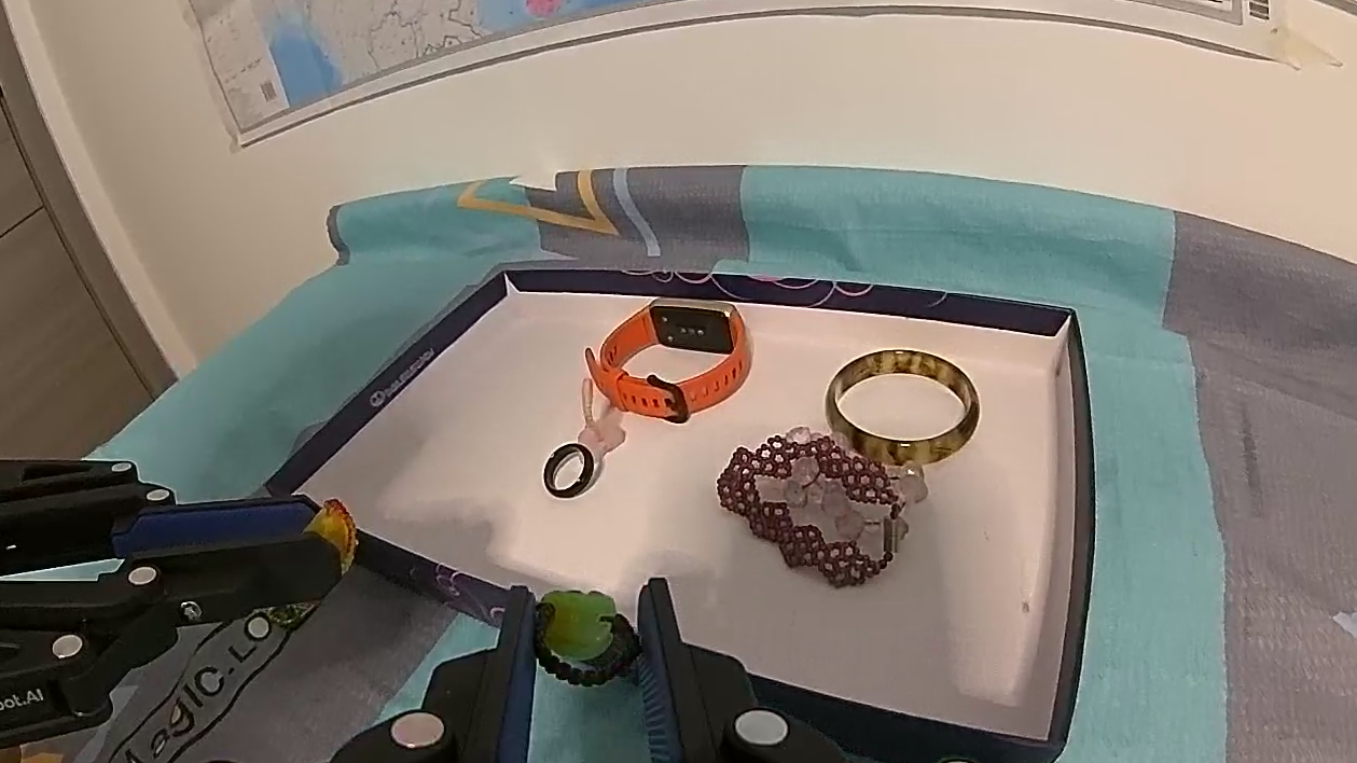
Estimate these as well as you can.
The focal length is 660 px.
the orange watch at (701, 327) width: 6.9 centimeters.
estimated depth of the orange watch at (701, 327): 29.5 centimeters.
